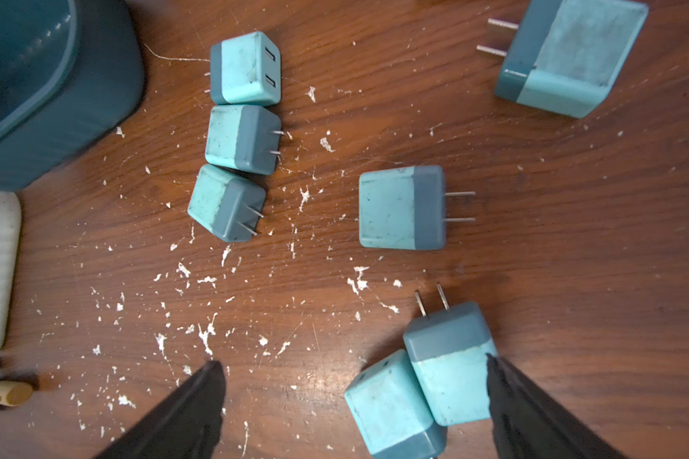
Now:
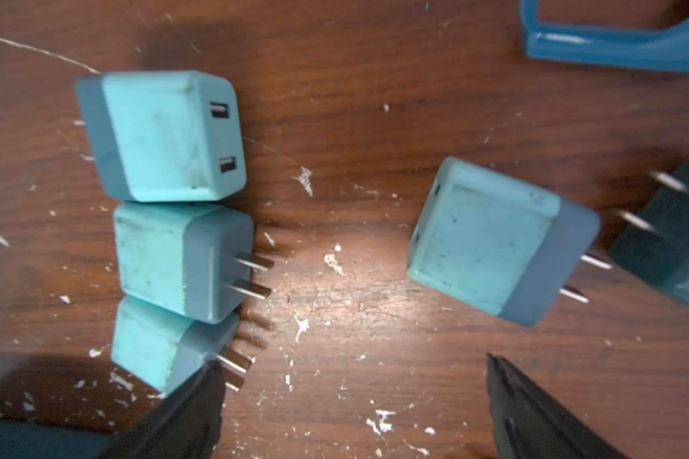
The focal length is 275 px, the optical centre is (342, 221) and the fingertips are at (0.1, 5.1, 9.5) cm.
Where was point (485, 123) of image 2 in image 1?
[406, 38]
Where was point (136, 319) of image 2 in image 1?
[207, 173]
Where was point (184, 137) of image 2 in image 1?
[250, 58]
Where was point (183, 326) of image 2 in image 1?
[232, 177]
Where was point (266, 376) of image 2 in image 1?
[278, 247]
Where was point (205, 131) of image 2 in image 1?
[261, 56]
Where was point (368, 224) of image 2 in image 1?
[346, 112]
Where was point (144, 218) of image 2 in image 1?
[225, 106]
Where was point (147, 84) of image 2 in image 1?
[239, 38]
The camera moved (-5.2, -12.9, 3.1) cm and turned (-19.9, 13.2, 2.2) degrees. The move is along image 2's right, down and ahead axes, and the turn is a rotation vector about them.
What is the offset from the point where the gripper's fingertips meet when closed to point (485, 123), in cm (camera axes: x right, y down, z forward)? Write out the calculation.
Match in image 1: (406, 38)
Lens distortion: small, but non-square pixels can throw off triangulation
Estimated depth ≈ 9.9 cm
Right of the camera ≈ 5.2 cm
Down from the camera ≈ -3.3 cm
From the fingertips = (right, down, depth) − fingertips = (5.2, -3.3, 9.9) − (0.1, 5.1, 9.5) = (5.1, -8.4, 0.4) cm
Would the fingertips close on that exact spot? no
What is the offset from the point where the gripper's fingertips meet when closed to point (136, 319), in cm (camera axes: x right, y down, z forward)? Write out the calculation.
Match in image 1: (207, 173)
Lens distortion: small
With the camera's turn undone = (207, 173) rotated by (19.9, -13.2, -2.2) degrees = (82, 52)
Parallax in y = 52 − 319 = -267 px
Pixels from centre = 52 − 221 = -169 px
Depth = (focal length × move down − pixels from centre × move ahead) / parallax = (275 × (-12.9) − (-169) × 3.1) / (-267) = (-3547.5 − (-523.9)) / (-267) = -3023.6 / (-267) = 11.3 cm
Right of the camera ≈ -8.5 cm
Down from the camera ≈ 3.8 cm
From the fingertips = (right, down, depth) − fingertips = (-8.5, 3.8, 11.3) − (0.1, 5.1, 9.5) = (-8.6, -1.3, 1.8) cm
Would the fingertips close on that exact spot? no
